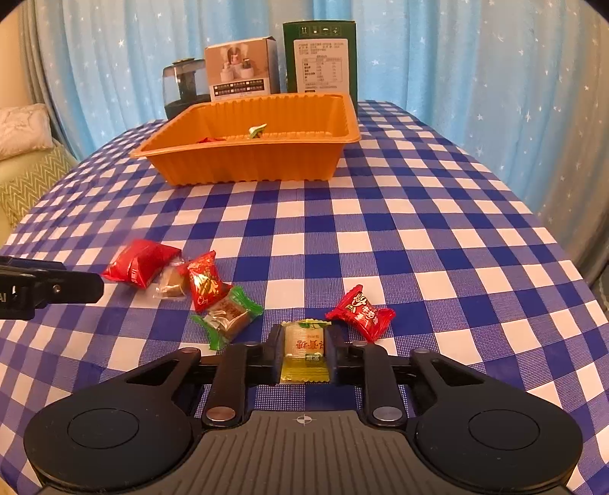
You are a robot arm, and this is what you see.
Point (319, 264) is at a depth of 22.0cm.
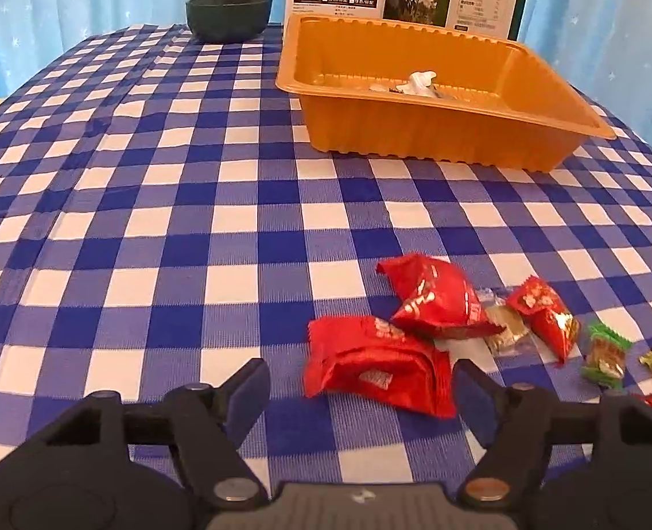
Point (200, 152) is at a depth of 31.3cm.
